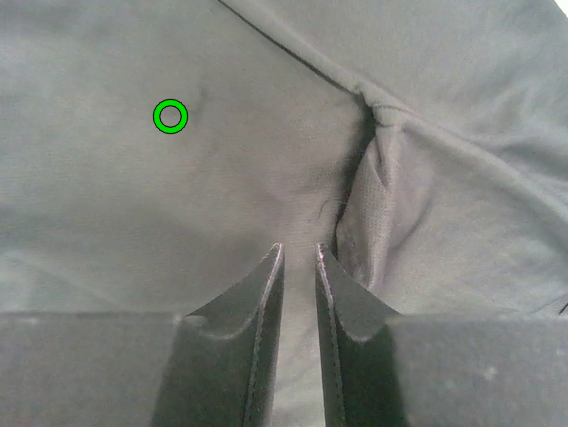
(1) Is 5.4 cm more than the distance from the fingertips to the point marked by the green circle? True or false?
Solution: False.
